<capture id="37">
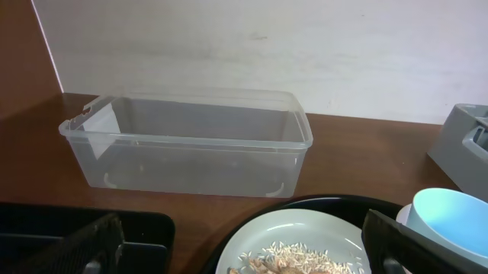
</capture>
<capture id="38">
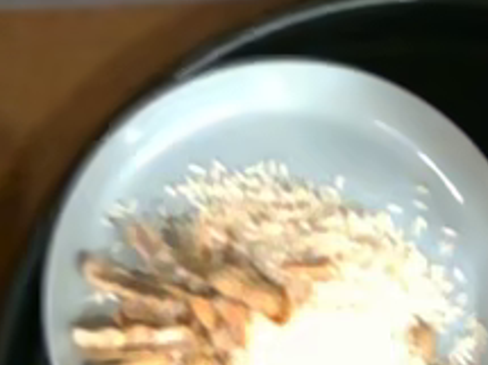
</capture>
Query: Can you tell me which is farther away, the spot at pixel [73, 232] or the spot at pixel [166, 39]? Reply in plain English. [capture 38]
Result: The spot at pixel [166, 39] is the more distant one.
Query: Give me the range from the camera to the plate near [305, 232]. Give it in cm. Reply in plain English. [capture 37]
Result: Around 29.1 centimeters.
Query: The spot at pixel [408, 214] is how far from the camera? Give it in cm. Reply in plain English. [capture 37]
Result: Around 26.0 centimeters.
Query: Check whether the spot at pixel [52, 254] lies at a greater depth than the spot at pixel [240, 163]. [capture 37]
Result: No
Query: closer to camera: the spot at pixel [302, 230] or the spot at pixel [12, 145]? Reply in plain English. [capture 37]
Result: It looks like the spot at pixel [302, 230] is nearer.
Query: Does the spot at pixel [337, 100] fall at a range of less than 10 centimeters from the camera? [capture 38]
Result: No
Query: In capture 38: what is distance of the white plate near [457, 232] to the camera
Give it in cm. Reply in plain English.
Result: The camera is 30.6 centimeters from the white plate near [457, 232].
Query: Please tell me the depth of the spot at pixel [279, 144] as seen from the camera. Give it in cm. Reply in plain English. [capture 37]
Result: It's about 29.0 centimeters away.
